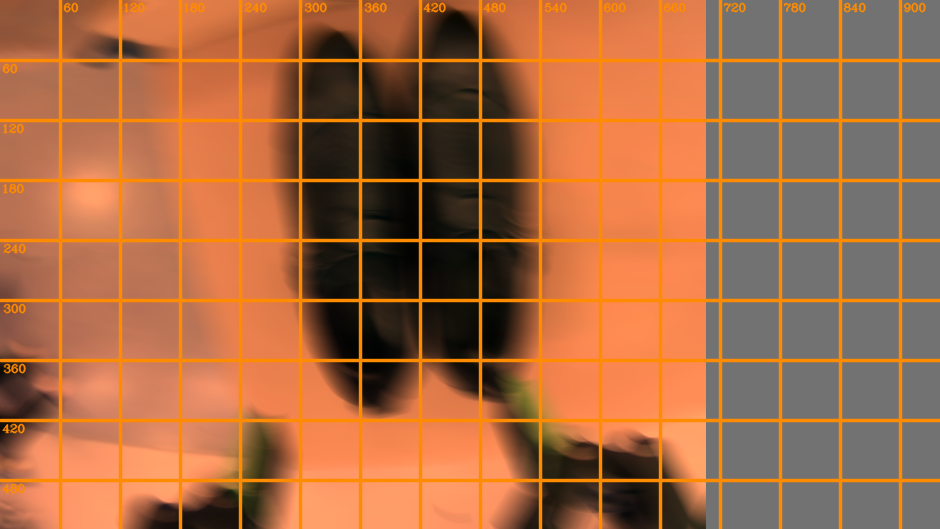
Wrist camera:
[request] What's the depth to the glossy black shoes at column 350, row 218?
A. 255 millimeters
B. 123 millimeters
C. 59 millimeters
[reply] A
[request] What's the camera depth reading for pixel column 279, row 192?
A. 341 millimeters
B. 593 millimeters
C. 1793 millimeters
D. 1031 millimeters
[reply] A
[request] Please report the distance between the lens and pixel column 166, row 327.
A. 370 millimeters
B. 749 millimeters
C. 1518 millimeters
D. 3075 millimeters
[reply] C
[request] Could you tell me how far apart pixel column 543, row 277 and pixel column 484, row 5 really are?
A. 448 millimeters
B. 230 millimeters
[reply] B
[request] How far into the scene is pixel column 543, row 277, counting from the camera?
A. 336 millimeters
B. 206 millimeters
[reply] A
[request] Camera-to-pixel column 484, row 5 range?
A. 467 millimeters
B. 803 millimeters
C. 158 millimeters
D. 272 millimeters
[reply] D
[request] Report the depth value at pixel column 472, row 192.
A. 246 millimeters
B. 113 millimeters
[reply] A
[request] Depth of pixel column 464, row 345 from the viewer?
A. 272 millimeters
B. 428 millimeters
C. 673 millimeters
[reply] A
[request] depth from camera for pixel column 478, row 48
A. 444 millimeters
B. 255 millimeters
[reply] B
